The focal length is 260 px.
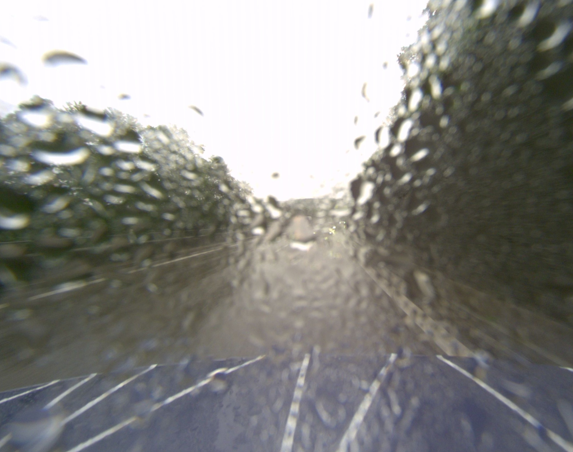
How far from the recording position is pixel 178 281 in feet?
26.8

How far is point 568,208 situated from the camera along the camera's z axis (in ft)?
10.3

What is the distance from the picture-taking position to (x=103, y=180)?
65.7 feet

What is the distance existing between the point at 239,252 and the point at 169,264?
4.69 metres

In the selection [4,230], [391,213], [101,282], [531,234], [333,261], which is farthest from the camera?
[4,230]

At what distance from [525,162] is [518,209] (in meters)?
0.82

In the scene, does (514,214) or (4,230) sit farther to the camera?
(4,230)

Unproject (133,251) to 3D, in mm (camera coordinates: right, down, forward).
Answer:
(-6622, 1097, 11838)

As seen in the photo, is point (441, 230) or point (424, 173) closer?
point (441, 230)

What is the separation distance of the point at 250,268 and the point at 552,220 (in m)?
8.37

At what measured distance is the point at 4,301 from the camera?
6491 millimetres

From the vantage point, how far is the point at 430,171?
7961 mm

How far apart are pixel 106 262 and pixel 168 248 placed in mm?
3981

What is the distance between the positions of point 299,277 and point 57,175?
22.9 meters

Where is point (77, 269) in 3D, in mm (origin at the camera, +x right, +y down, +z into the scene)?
(-6916, 1465, 9231)

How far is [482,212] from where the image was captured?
495 centimetres

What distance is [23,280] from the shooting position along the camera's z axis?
7.60m

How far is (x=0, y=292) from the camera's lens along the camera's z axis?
23.4 feet

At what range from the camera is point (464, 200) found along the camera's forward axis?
5.69 m

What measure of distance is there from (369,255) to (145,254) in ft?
33.7

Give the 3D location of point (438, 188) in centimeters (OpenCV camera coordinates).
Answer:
(449, -109, 719)

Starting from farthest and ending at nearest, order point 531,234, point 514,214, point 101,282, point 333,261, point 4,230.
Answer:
point 4,230
point 333,261
point 101,282
point 514,214
point 531,234

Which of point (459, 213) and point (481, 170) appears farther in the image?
point (459, 213)
